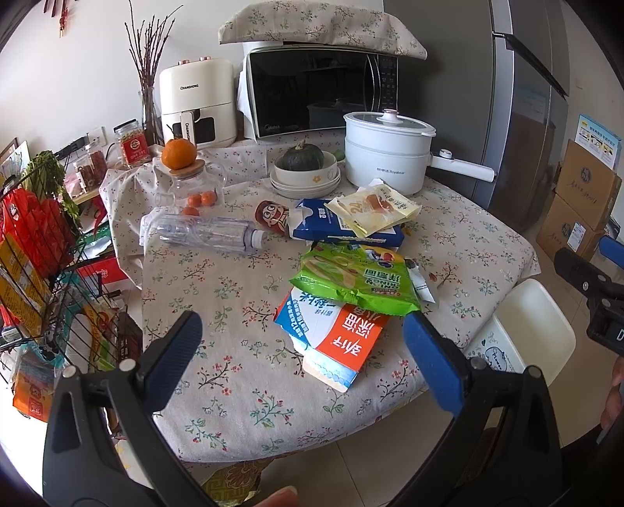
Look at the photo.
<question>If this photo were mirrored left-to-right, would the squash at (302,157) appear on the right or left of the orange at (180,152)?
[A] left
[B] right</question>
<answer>A</answer>
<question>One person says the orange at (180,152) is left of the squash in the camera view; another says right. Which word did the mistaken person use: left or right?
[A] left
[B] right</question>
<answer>B</answer>
